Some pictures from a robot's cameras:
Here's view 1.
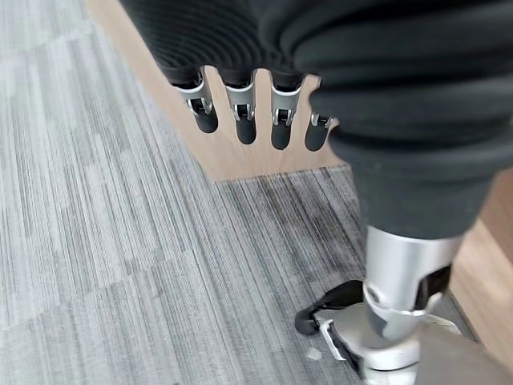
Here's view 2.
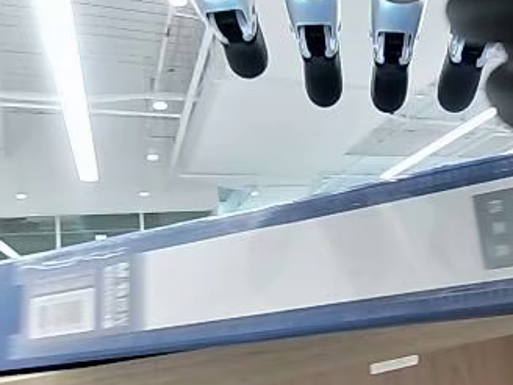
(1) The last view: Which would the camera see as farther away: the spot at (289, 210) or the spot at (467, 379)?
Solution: That's the spot at (467, 379).
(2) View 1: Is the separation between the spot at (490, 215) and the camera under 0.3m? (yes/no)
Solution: no
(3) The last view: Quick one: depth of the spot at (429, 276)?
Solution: 0.103m from the camera.
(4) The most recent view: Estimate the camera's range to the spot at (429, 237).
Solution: 0.104m from the camera.
